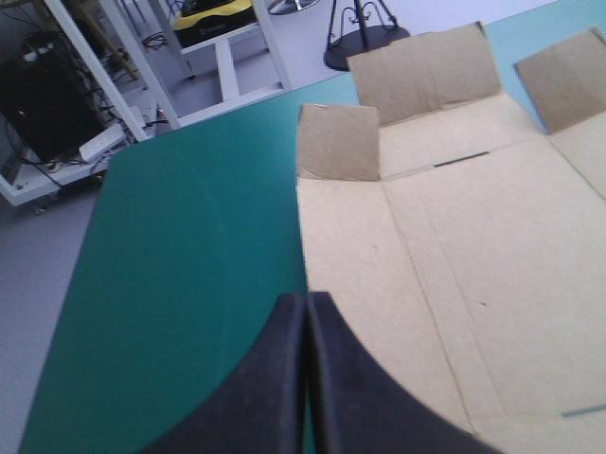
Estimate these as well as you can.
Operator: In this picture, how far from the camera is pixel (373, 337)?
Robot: 375 millimeters
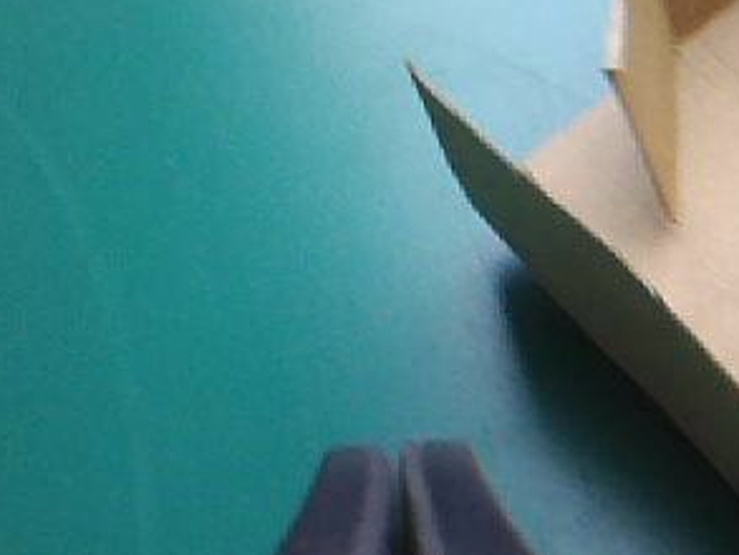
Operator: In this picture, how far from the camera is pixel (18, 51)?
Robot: 650 millimeters
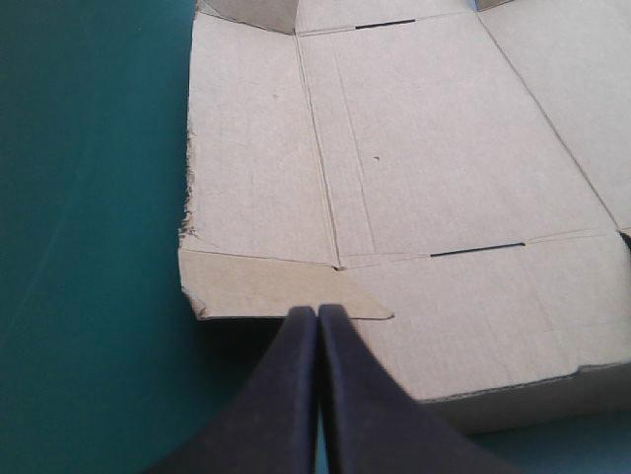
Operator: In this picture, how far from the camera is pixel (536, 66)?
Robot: 413 millimeters
